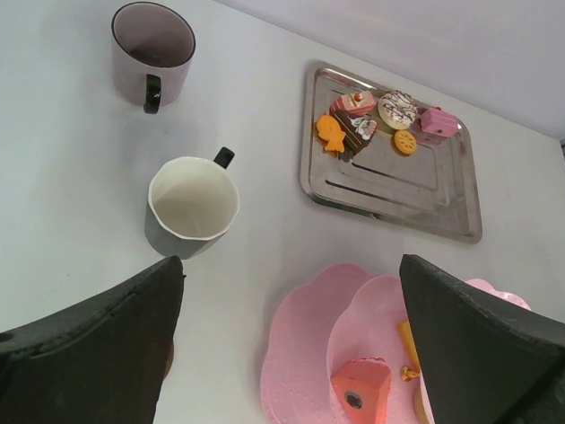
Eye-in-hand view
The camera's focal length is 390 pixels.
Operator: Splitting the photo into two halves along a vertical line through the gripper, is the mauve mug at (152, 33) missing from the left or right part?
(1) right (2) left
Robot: 1
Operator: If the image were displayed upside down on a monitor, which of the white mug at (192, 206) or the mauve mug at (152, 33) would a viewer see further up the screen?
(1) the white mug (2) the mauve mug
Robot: 1
